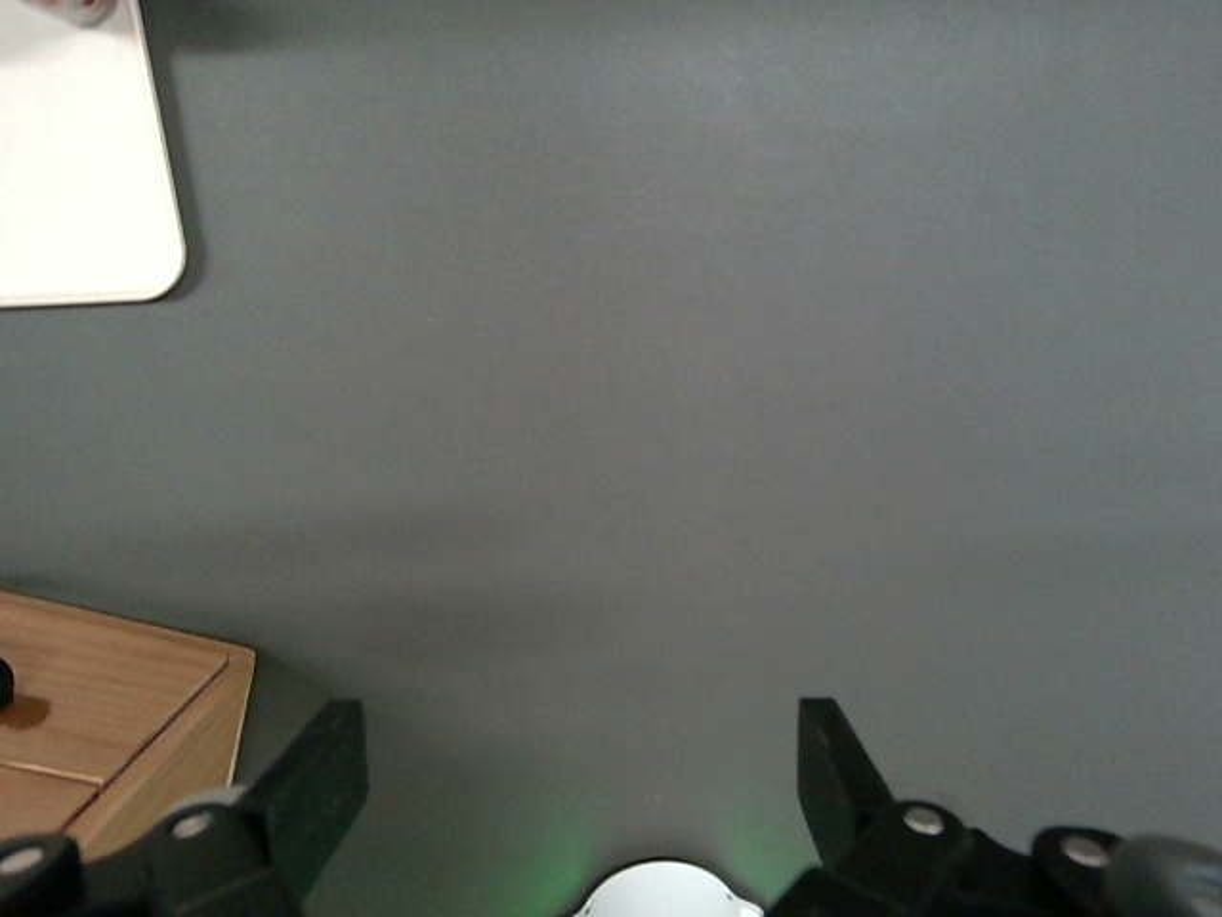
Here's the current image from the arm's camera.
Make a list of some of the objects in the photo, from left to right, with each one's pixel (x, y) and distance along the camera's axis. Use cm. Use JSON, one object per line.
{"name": "white board", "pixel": [88, 211], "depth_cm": 47.2}
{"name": "wooden drawer box", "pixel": [109, 723], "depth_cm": 45.4}

